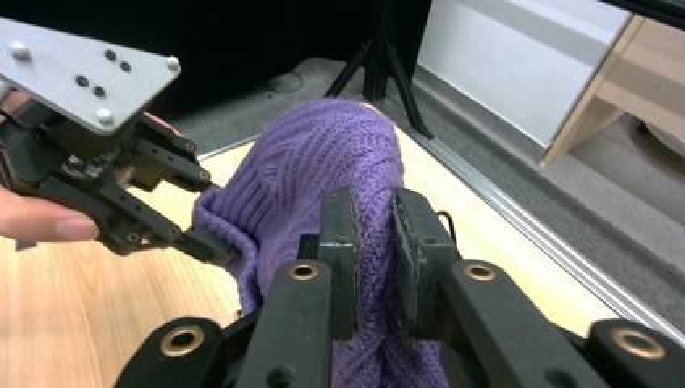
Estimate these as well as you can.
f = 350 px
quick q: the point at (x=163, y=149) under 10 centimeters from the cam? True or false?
False

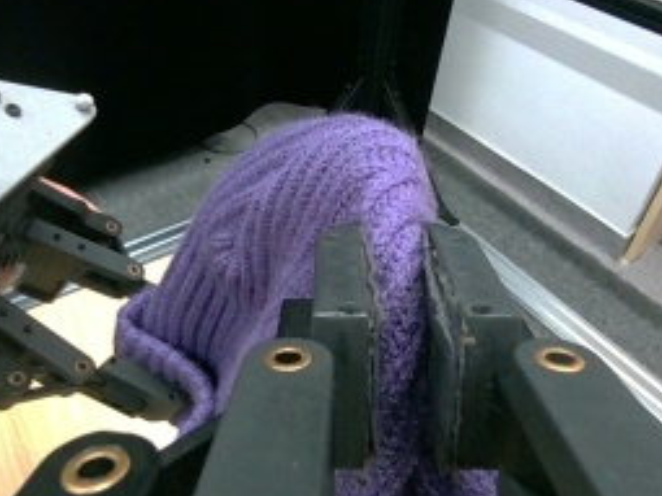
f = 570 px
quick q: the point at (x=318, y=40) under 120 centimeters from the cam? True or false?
False

